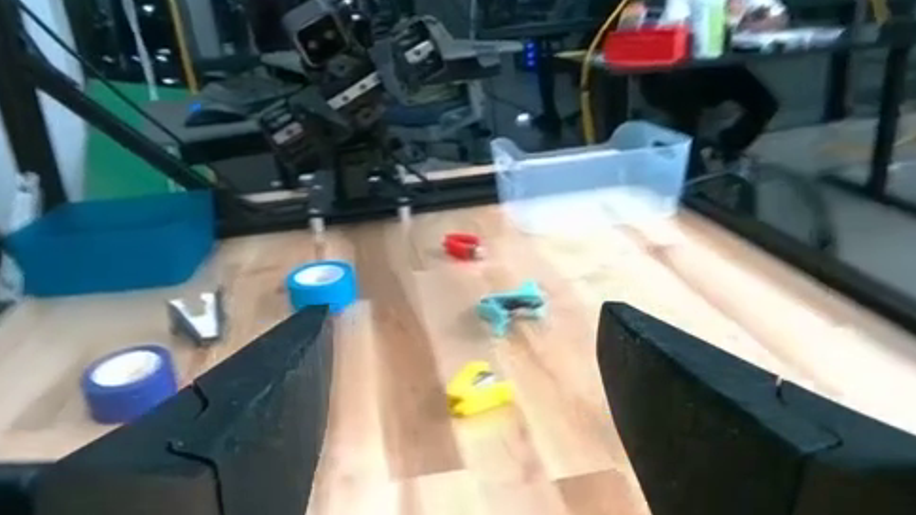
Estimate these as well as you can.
- In a pixel editor, which arrow, left or right, would you hold to drag a marker placed on the stapler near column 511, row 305 over to the blue tape roll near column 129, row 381?
- left
- If the photo were rotated 180 degrees, which side of the stapler would the blue tape roll be on, right or left?
- right
